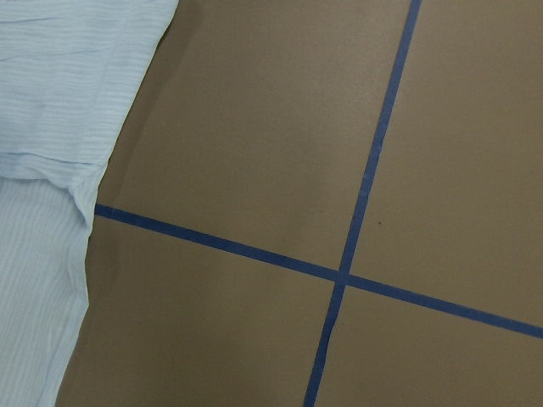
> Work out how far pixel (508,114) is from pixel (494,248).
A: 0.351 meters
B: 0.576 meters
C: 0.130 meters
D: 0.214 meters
C
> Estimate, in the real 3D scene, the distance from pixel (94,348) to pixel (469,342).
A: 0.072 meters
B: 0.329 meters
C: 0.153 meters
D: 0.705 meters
B
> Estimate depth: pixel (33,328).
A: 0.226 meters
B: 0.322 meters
B
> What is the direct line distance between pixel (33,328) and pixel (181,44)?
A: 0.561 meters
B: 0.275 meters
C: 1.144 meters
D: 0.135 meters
B
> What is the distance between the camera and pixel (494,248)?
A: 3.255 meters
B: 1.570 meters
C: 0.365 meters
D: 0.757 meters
C
